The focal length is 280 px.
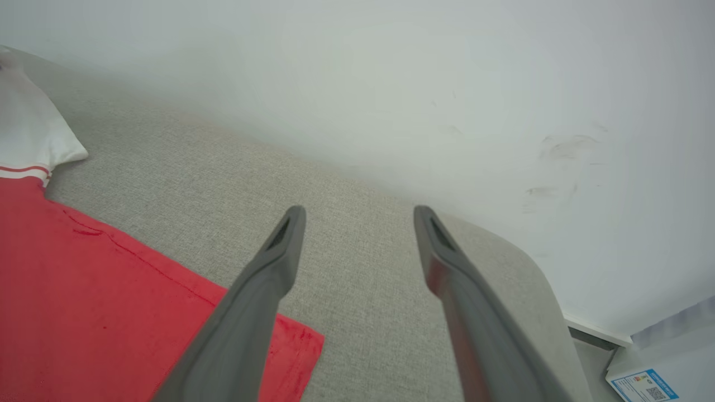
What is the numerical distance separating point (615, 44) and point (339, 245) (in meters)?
0.477

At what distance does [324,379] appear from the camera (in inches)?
7.84

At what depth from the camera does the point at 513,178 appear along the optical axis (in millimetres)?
518

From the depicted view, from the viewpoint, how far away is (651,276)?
59.1 cm

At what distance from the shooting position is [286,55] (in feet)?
1.572

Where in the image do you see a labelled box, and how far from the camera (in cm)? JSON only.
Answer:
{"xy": [648, 380], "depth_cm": 66.6}

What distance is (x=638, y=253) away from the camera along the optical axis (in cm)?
56.2

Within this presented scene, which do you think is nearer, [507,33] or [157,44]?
[507,33]

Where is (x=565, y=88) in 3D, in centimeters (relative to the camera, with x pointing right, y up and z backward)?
(32.5, 16.8, -41.4)

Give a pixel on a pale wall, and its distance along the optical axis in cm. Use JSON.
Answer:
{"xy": [391, 84], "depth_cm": 47.0}

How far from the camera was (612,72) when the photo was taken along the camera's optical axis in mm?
387

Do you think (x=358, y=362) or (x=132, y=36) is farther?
(x=132, y=36)

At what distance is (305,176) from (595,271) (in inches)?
27.57

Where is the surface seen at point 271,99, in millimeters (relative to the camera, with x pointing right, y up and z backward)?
(-164, 190, -532)

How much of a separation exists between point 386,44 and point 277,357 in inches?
17.62

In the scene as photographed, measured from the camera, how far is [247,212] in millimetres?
287

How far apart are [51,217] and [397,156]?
1.586ft

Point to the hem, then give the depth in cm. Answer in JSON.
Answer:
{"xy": [304, 360], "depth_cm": 19.9}

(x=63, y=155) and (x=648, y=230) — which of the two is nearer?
(x=63, y=155)

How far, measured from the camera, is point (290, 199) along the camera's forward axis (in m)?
0.324
